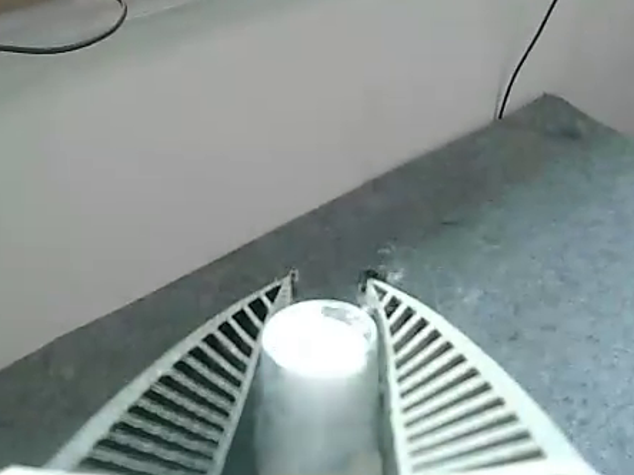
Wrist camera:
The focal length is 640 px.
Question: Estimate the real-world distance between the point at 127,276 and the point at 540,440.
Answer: 47.2 cm

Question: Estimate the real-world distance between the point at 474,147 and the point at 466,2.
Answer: 15.3 cm

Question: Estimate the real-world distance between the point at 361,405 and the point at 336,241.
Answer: 46.9 cm

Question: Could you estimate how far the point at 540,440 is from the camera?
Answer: 8.5 cm

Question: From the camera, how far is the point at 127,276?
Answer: 52.1 cm

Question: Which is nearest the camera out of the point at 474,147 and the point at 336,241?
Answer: The point at 336,241

